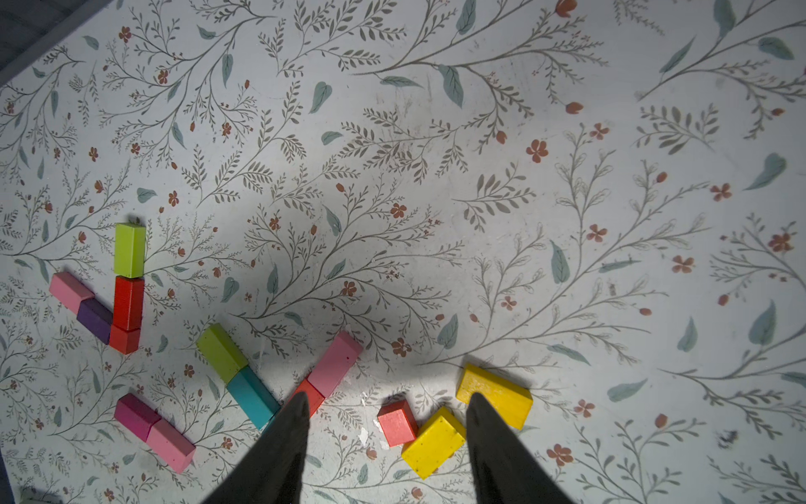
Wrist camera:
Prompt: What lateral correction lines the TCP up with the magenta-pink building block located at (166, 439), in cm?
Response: left 28.3

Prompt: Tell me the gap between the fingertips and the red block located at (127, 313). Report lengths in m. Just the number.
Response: 0.422

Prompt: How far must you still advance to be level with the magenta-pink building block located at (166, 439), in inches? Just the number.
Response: 5.9

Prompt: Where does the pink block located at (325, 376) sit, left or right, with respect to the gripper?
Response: left

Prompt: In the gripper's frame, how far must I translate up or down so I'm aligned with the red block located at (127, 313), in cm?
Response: down 14.2

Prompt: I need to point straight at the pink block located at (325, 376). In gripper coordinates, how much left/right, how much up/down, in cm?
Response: left 6.8 / down 15.3

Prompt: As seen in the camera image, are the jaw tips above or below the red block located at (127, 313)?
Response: below

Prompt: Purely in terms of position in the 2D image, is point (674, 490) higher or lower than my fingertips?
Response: lower

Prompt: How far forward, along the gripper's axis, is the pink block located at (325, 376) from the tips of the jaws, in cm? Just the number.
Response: 14.1

